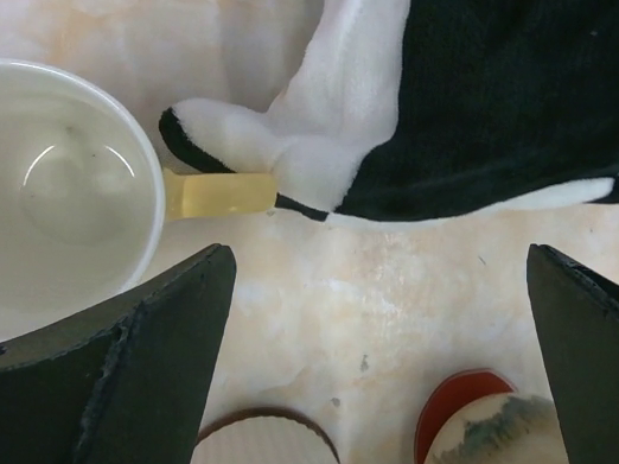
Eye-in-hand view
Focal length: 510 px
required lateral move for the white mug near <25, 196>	left
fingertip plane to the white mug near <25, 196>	2.4 in
